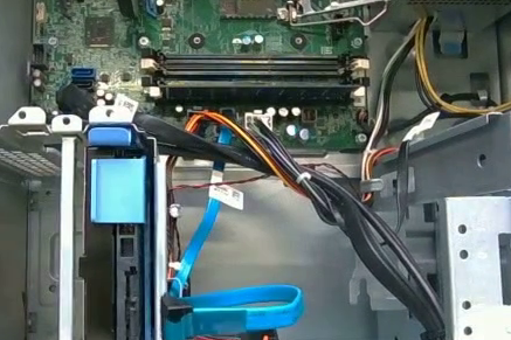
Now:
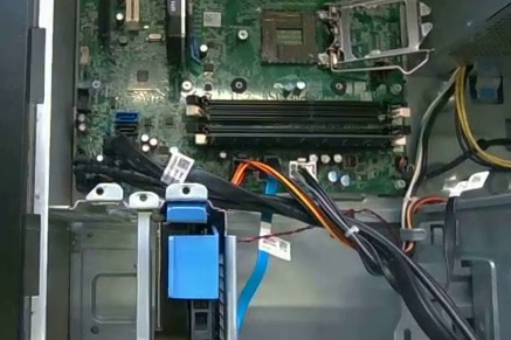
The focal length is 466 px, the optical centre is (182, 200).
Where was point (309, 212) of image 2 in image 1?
[261, 159]
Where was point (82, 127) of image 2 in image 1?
[37, 83]
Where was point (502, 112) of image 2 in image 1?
[466, 67]
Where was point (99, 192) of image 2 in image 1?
[22, 115]
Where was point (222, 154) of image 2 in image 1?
[178, 108]
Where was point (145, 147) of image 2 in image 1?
[100, 102]
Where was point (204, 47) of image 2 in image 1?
[160, 1]
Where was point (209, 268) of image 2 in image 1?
[135, 191]
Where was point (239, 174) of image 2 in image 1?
[191, 124]
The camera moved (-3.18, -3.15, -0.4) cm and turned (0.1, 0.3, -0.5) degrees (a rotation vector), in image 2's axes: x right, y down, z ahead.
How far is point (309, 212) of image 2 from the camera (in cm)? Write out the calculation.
Same point in image 1: (261, 159)
Lens distortion: small
Without the rotation = (261, 159) rotated by (-0.1, -0.3, 0.5) degrees = (259, 161)
Shift in y = 161 - 212 = -51 px
Pixels from centre = 161 - 200 = -39 px
Depth = (focal length × move down - pixels from centre × move ahead) / shift = (466 × (-3.15) - (-39) × (-0.4)) / (-51) = (-1467.9 - 15.6) / (-51) = -1483.5 / (-51) = 29.1 cm
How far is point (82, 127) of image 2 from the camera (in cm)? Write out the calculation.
Same point in image 1: (37, 83)
Lens distortion: small
Without the rotation = (37, 83) rotated by (-0.1, -0.3, 0.5) degrees = (35, 82)
Shift in x = 35 - 82 = -47 px
Pixels from centre = 35 - 182 = -147 px
Depth = (focal length × move right - pixels from centre × move ahead) / shift = (466 × (-3.18) - (-147) × (-0.4)) / (-47) = (-1481.88 - 58.8) / (-47) = -1540.68 / (-47) = 32.8 cm
